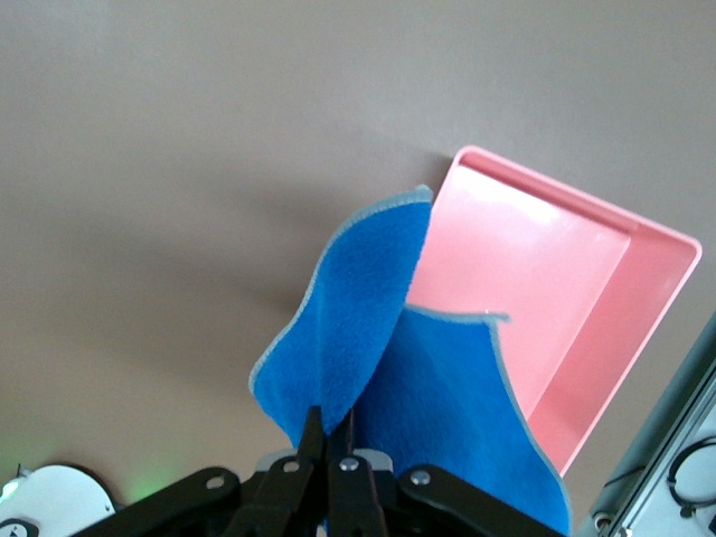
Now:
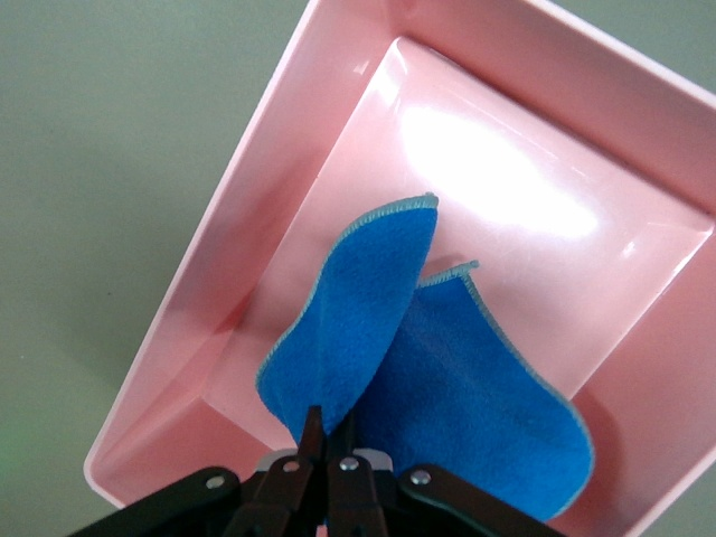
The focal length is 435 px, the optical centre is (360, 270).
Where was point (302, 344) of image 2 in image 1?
moved
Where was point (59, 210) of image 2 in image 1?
[252, 285]
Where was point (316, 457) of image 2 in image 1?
on the gripper
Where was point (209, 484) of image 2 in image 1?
on the gripper
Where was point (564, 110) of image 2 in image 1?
[551, 196]
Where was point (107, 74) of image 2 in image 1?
[279, 201]
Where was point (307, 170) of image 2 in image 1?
hidden
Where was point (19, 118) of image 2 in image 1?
[221, 233]
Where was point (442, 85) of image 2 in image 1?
[483, 186]
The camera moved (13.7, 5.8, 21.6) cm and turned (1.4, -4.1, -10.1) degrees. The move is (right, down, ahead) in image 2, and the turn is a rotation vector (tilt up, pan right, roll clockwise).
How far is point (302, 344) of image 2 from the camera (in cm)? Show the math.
In image 1: it moved, so can't triangulate
Depth ≈ 16.4 cm
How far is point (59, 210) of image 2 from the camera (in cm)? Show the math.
In image 1: (252, 285)
Lens distortion: small
With the camera's turn undone = (252, 285) rotated by (-1.4, 4.1, 10.1) degrees = (282, 279)
Shift in x = 282 − 59 = 223 px
Pixels from centre = 282 − 360 = -78 px
Depth = (focal length × move right − pixels from centre × move ahead) ÷ shift = (435 × 13.7 − (-78) × 21.6) ÷ 223 = (5959.5 − (-1684.8)) ÷ 223 = 7644.3 ÷ 223 = 34.3 cm
